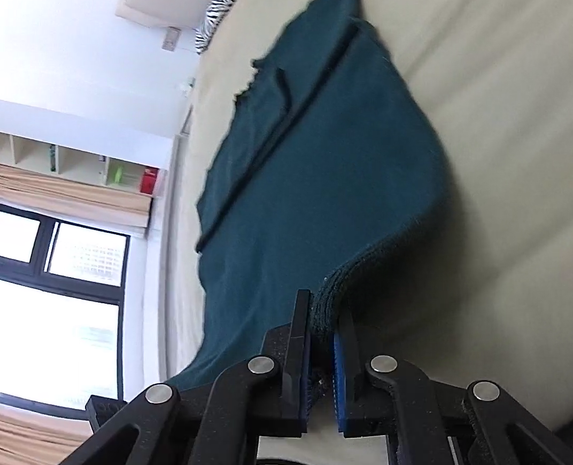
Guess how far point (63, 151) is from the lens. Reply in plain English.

Looking through the camera, point (63, 151) is about 2.22 m away.

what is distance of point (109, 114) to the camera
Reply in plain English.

From the look of it, point (109, 114) is 2.03 m from the camera.

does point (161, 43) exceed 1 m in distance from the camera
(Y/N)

Y.

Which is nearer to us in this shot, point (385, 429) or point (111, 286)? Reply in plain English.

Of point (385, 429) and point (111, 286), the lower depth value goes to point (385, 429).

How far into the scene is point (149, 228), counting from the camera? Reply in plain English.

In camera coordinates, point (149, 228) has a depth of 2.59 m.

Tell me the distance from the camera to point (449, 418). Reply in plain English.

Point (449, 418) is at a depth of 0.06 m.

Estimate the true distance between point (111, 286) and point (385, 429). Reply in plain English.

The distance from point (111, 286) to point (385, 429) is 2.82 m.

